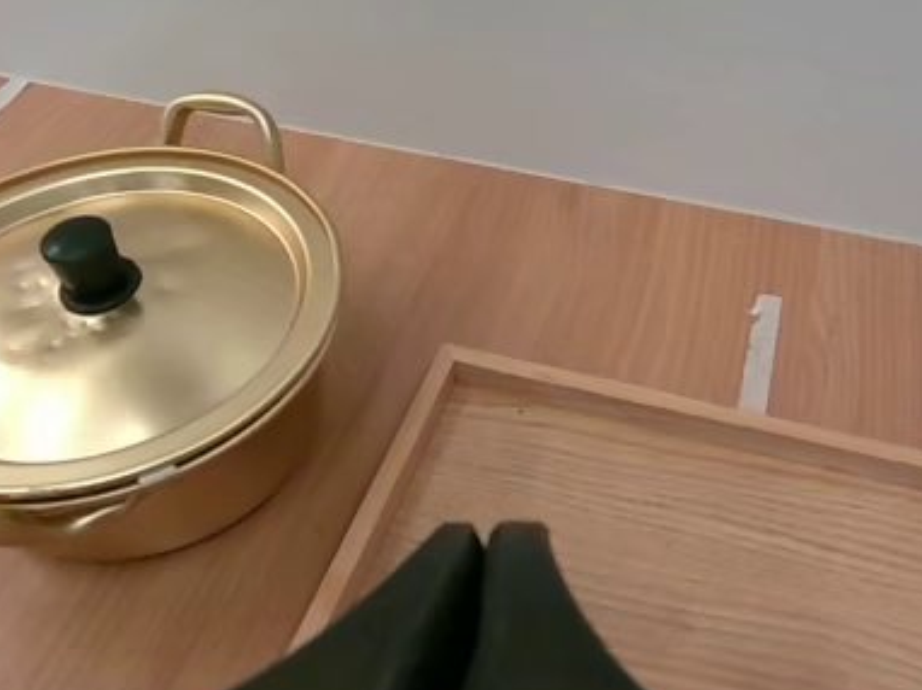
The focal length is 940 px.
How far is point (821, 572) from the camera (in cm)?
33.9
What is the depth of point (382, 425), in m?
0.388
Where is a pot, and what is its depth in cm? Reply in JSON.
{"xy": [71, 367], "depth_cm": 30.7}
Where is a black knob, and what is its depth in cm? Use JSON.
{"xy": [97, 278], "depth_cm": 31.5}
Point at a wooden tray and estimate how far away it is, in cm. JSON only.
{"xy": [874, 621], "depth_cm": 32.6}
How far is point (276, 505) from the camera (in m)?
0.359
